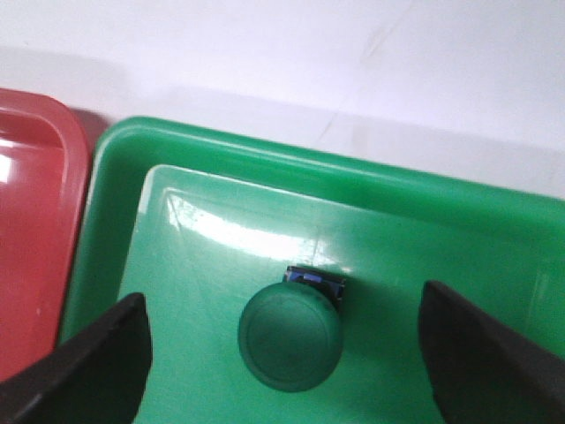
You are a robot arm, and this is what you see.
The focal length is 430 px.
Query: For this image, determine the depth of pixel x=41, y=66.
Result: 0.271 meters
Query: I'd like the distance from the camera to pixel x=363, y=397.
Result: 0.221 meters
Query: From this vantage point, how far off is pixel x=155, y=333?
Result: 0.243 meters
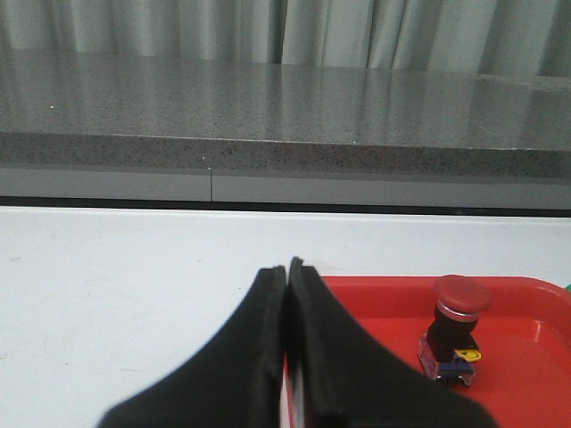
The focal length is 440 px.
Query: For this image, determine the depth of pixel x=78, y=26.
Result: 0.976 meters
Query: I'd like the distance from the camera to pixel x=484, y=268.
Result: 0.472 meters
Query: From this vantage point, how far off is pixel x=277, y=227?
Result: 0.535 meters
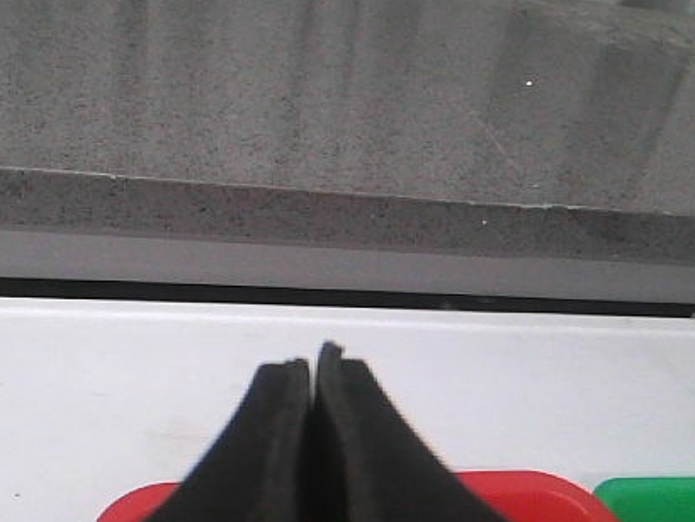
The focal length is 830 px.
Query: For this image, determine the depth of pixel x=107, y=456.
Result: 0.451 meters
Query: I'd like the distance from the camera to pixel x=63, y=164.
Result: 0.507 meters
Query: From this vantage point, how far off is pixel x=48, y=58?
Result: 0.632 meters
